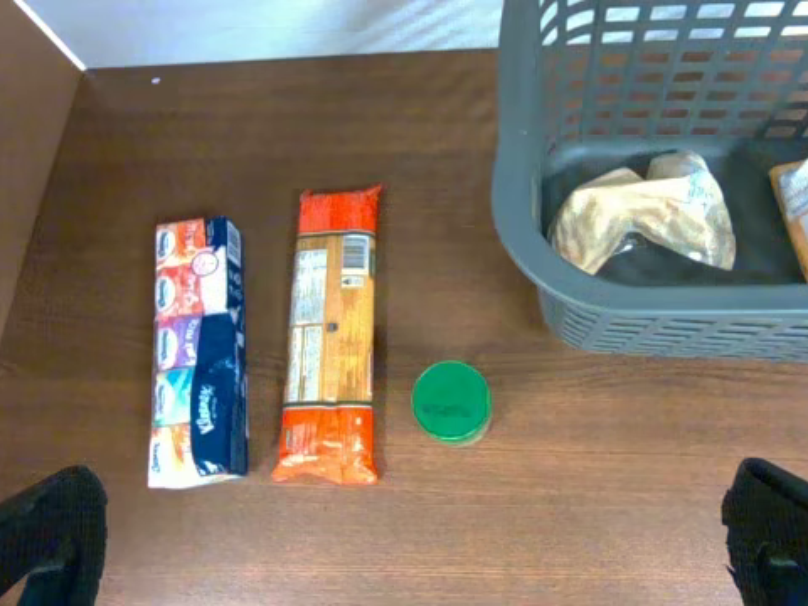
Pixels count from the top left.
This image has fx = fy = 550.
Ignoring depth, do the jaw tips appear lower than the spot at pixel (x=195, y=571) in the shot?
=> No.
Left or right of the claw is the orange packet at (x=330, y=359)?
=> Left.
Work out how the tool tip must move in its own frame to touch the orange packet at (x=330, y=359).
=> 4.5 inches left; 8.2 inches down; 15.0 inches forward.
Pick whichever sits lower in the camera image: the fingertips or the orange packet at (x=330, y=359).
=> The fingertips.
